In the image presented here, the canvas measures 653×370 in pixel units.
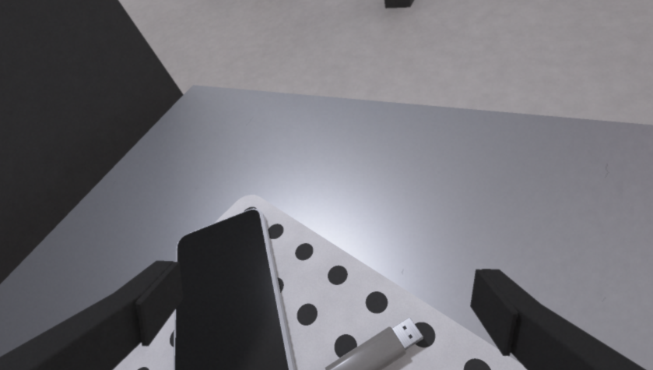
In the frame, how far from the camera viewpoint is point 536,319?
0.070m

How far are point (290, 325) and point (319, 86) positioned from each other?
66.12 inches

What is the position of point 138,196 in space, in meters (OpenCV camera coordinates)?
(-0.179, 0.011, 0.321)

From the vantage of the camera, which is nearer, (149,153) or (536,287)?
(536,287)

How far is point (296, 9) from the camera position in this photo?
2.438 meters

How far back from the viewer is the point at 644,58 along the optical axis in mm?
1352

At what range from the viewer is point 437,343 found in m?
0.183

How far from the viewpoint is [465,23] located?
1.808 metres

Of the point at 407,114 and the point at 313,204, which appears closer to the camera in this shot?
the point at 313,204

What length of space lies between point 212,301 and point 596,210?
0.822 feet

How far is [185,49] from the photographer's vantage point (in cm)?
248.2

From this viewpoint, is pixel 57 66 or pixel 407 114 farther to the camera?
pixel 57 66

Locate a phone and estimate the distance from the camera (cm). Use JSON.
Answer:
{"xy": [230, 300], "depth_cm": 22.0}

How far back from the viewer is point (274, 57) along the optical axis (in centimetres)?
208.7

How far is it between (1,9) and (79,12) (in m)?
0.065

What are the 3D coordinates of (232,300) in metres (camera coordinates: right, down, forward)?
(-0.062, 0.075, 0.220)

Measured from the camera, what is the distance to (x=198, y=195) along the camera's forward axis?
0.990 feet

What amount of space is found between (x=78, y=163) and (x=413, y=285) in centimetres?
38.3

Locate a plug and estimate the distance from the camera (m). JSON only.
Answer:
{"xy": [379, 350], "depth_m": 0.179}
